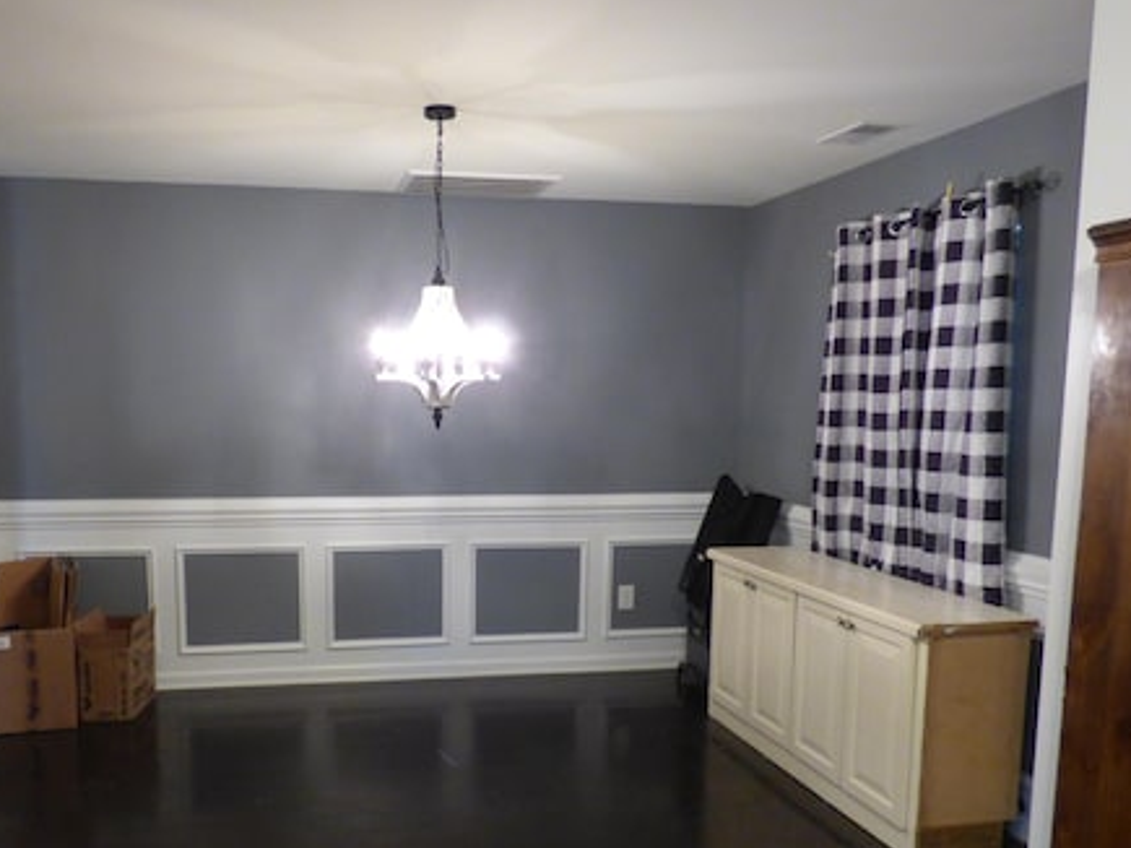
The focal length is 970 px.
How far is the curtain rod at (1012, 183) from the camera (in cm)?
318.2
